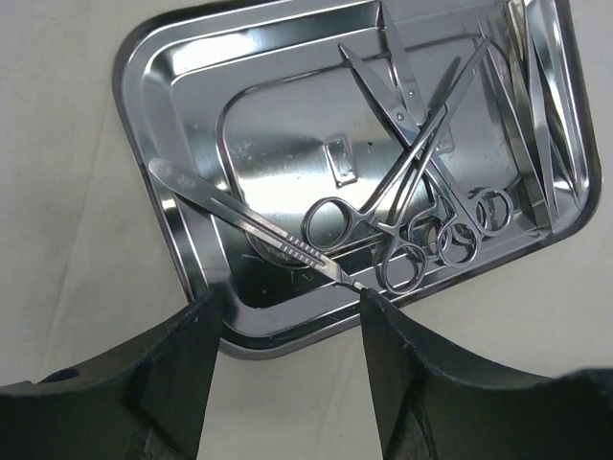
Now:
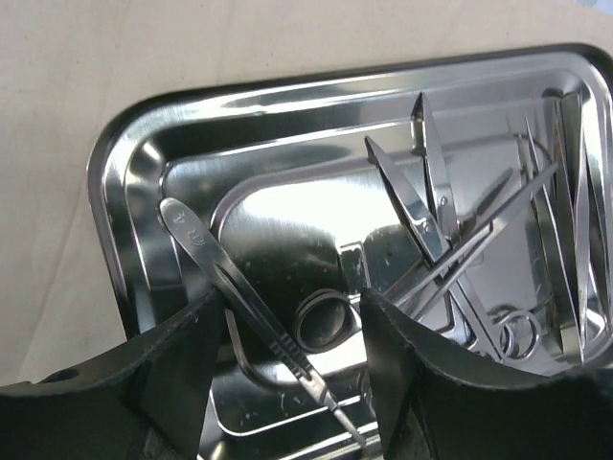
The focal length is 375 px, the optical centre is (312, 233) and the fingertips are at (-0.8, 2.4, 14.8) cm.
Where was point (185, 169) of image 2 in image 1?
[188, 82]
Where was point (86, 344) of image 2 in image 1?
[122, 229]
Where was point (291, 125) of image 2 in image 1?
[273, 36]
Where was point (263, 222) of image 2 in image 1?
[258, 123]
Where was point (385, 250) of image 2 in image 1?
[366, 140]
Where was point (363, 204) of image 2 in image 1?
[342, 101]
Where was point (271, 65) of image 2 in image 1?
out of view
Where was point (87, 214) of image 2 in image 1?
[114, 119]
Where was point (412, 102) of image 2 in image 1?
[375, 12]
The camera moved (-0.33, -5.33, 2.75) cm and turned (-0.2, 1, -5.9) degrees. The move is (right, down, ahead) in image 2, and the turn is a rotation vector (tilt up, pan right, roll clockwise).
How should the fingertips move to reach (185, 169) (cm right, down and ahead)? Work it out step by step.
Match in image 1: (188, 82)
Lens distortion: small
Corrected for the turn = (188, 82) rotated by (0.2, -1, 5.9) degrees = (197, 67)
Disparity in y = 67 - 169 = -102 px
Pixels from centre = 67 - 233 = -166 px
Depth = (focal length * move down - pixels from centre * move ahead) / disparity = (375 * (-5.33) - (-166) * 2.75) / (-102) = (-1998.75 - (-456.5)) / (-102) = -1542.25 / (-102) = 15.1 cm
Right of the camera = (x - centre x) * depth / focal length = (185 - 312) * 15.1 / 375 = -5.1 cm
Down from the camera = (y - centre y) * depth / focal length = (169 - 233) * 15.1 / 375 = -2.6 cm
Offset = (right, down, depth) - fingertips = (-5.1, -2.6, 15.1) - (-0.8, 2.4, 14.8) = (-4.3, -5.0, 0.3) cm
If I closed now, would that point be between the fingertips? no
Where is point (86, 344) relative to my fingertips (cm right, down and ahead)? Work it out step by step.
Match in image 1: (122, 229)
Lens distortion: small
Corrected for the turn = (122, 229) rotated by (0.2, -1, 5.9) degrees = (115, 208)
Disparity in y = 208 - 344 = -136 px
Pixels from centre = 208 - 233 = -25 px
Depth = (focal length * move down - pixels from centre * move ahead) / disparity = (375 * (-5.33) - (-25) * 2.75) / (-136) = (-1998.75 - (-68.75)) / (-136) = -1930 / (-136) = 14.2 cm
Right of the camera ≈ -8.7 cm
Down from the camera ≈ 4.3 cm
Offset = (right, down, depth) - fingertips = (-8.7, 4.3, 14.2) - (-0.8, 2.4, 14.8) = (-7.9, 1.9, -0.6) cm
If I closed now, would that point be between the fingertips? no
